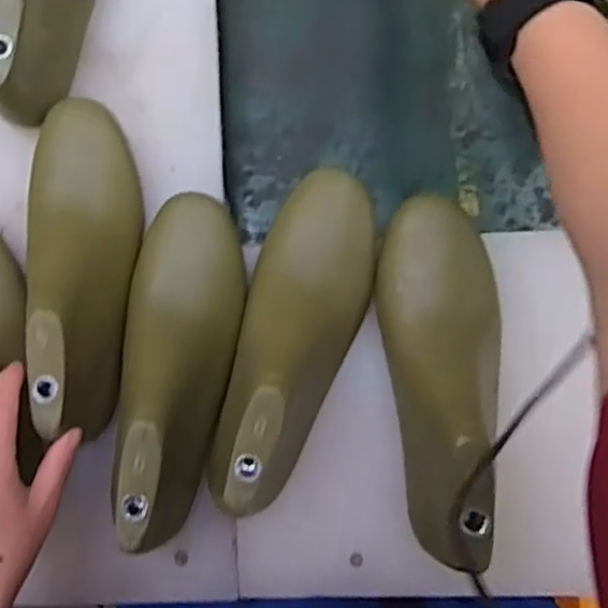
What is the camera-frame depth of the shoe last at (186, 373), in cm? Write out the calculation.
Edge pixels: (208, 195), (135, 553)
True span across the view ≈ 23.3 cm
Span in the image = √((208 - 135)² + (553 - 195)²) = 365 px
Focal length ≈ 740 px
Depth = focal length × true span / span in the image = 740 × 23.3 / 365 = 47.2 cm
